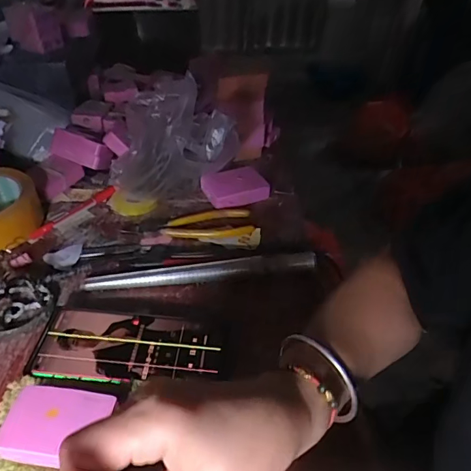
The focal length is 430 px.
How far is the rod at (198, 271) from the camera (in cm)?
45.8
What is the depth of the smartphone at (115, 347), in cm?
37.6
